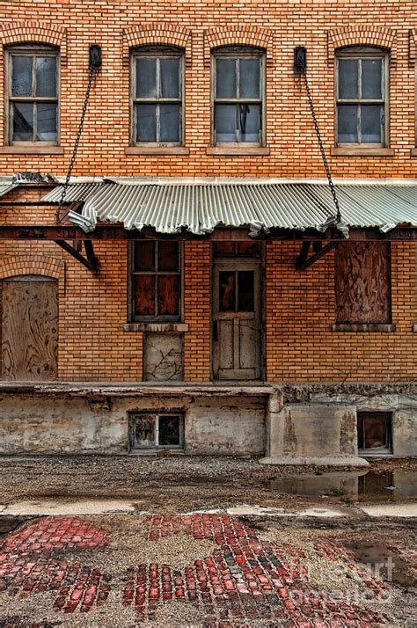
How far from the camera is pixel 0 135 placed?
9344 mm

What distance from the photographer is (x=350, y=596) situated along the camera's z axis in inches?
173

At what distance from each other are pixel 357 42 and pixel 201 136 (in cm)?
325

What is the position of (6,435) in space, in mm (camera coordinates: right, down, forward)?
(-3412, 2059, 8789)

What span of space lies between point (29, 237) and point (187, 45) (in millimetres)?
4925

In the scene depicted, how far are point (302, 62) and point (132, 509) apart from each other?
796cm

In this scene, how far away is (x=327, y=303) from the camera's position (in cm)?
913

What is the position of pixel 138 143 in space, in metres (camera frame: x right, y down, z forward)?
(-1.28, -3.11, 9.51)

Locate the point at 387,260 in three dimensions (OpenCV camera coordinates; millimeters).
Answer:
(3203, -952, 9305)

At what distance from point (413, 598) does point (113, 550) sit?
112 inches

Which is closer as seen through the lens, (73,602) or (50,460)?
(73,602)

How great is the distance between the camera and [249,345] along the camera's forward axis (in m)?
9.39

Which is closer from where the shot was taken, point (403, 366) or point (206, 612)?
point (206, 612)

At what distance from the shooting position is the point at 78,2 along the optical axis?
9289mm

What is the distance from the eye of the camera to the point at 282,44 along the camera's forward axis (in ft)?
30.8

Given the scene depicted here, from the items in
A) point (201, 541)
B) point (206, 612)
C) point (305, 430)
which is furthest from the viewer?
point (305, 430)

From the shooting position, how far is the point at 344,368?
909 cm

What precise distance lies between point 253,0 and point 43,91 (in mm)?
4139

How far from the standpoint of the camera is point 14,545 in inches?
209

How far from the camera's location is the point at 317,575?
4.73 meters

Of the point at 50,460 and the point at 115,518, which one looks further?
the point at 50,460

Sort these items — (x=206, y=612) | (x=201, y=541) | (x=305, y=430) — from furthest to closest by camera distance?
(x=305, y=430), (x=201, y=541), (x=206, y=612)

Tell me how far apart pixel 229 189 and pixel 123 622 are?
267 inches
